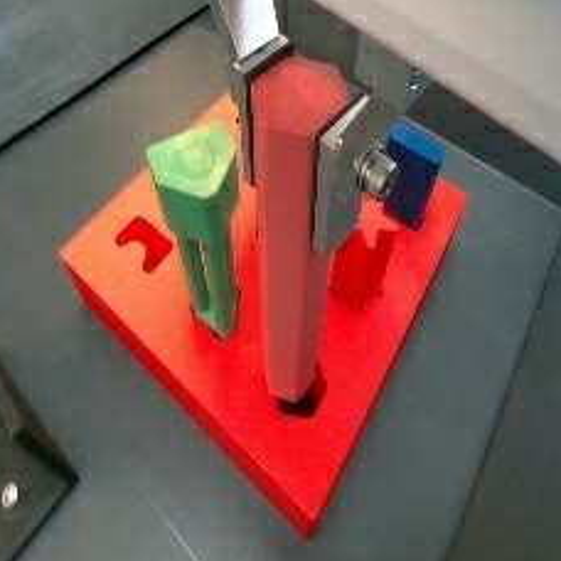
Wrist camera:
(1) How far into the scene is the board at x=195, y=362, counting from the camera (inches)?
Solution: 9.6 inches
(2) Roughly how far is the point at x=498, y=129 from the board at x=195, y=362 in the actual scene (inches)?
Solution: 13.5 inches
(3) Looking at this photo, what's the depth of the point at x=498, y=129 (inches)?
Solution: 15.1 inches
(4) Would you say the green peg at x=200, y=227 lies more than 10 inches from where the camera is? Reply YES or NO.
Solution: NO
